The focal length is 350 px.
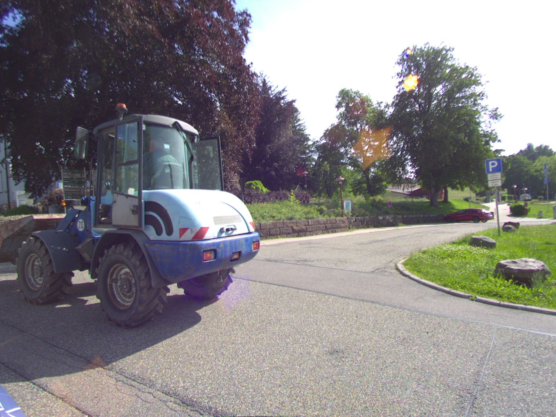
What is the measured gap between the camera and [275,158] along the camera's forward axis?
62025 millimetres

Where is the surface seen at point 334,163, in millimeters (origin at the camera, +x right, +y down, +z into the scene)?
(11001, -8746, 69393)

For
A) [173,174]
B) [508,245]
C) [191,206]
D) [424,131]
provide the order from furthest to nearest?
[424,131] > [508,245] > [173,174] > [191,206]

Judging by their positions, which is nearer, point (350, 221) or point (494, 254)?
point (494, 254)

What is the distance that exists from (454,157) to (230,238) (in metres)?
42.6

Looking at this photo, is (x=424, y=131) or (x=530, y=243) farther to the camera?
(x=424, y=131)

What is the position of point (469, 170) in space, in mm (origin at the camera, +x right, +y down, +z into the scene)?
(23283, -4480, 43630)

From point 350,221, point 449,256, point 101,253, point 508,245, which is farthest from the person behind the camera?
point 350,221

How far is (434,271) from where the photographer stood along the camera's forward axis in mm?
7171

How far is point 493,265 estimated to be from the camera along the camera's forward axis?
7.50 metres

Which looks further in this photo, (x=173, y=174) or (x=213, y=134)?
(x=213, y=134)

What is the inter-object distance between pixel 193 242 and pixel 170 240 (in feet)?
1.10

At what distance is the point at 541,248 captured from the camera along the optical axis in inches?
375

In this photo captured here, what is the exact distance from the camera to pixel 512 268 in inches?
248

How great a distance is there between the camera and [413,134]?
37.8m

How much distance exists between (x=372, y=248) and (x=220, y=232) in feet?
27.6

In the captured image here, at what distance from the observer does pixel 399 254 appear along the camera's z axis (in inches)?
385

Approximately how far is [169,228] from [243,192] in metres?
1.29

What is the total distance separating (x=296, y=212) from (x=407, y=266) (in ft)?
46.9

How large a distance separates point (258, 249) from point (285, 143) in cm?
5514

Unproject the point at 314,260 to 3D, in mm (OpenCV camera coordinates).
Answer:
(960, 1339, 9263)

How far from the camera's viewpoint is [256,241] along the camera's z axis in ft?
14.3

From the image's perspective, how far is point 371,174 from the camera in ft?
230
